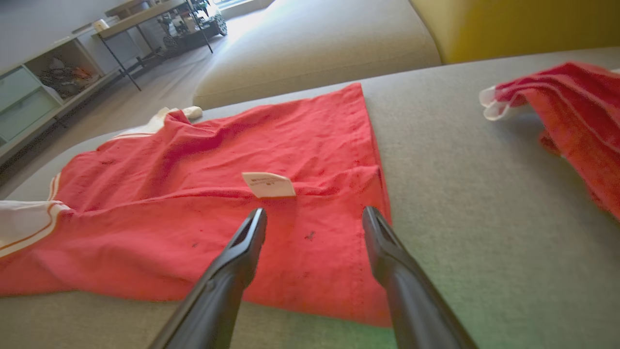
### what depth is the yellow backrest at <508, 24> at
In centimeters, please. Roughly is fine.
around 34 cm

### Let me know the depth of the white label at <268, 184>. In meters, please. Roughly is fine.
around 0.16 m

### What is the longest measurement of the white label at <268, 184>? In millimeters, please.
around 31 mm

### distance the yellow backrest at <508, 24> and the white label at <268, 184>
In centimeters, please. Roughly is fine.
around 43 cm

